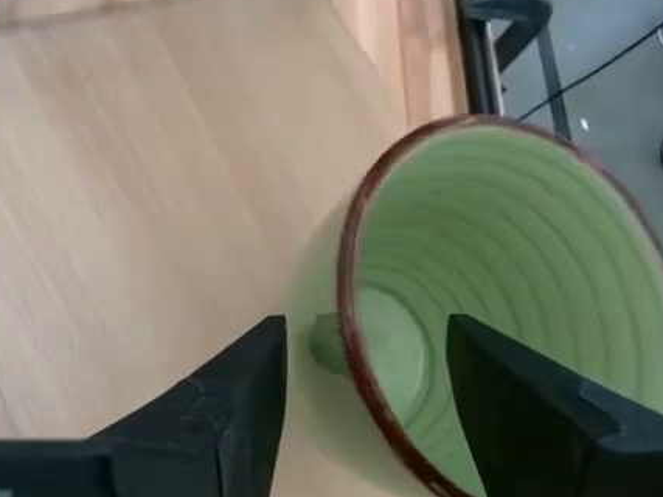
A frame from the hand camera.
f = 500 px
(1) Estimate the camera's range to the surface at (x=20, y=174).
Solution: 18.0 cm
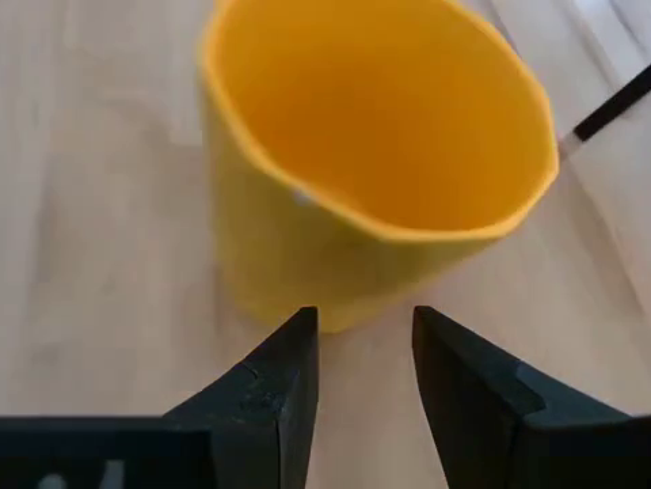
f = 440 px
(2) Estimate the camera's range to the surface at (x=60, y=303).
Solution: 15.0 cm
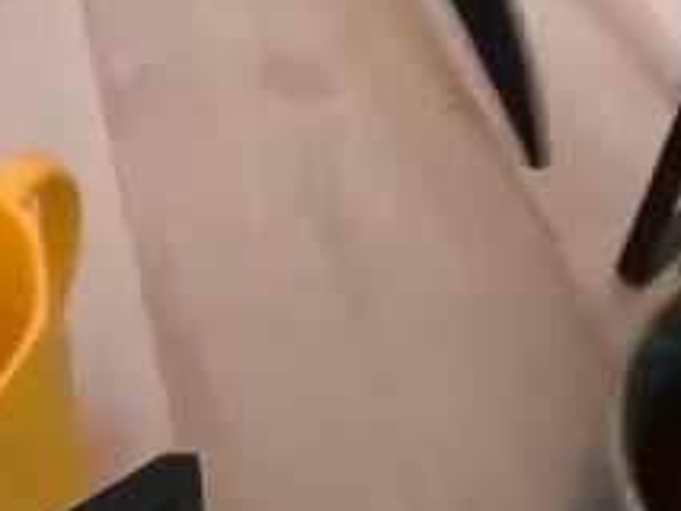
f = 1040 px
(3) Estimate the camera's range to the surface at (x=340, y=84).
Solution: 41.4 cm
